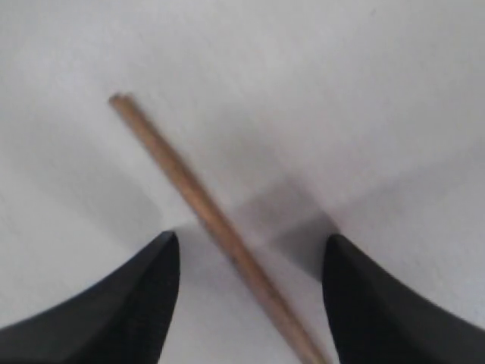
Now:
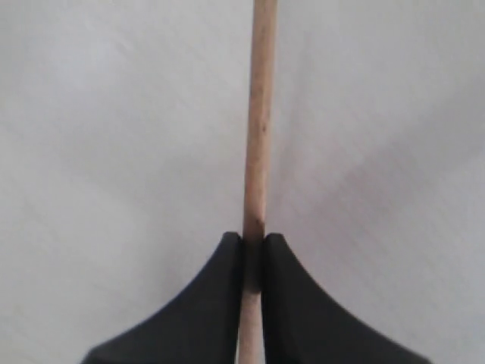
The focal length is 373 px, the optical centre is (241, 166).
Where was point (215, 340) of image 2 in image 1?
on the gripper
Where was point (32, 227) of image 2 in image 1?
[16, 242]
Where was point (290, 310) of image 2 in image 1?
on the gripper
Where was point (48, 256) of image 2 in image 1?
[28, 275]
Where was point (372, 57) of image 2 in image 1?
[424, 141]
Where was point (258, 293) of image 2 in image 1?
on the gripper
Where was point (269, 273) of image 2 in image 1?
on the gripper
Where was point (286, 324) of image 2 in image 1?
on the gripper
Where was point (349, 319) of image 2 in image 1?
on the gripper
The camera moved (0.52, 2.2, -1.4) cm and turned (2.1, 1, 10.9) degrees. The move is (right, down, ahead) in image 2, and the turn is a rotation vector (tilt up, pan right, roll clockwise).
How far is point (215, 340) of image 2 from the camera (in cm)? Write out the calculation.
Same point in image 1: it moves with the camera, so can't triangulate
Depth by eye ~ 6.0 cm
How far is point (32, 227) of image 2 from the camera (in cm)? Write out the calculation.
Same point in image 1: (16, 242)
Lens distortion: small
With the camera's turn undone = (16, 242) rotated by (-2.1, -1, -10.9) degrees = (25, 300)
Parallax in y = 300 - 227 = 73 px
Pixels from centre = 300 - 166 = 134 px
Depth = (focal length * move down - pixels from centre * move ahead) / parallax = (373 * 2.2 - 134 * (-1.4)) / 73 = (820.6 - (-187.6)) / 73 = 1008.2 / 73 = 13.8 cm
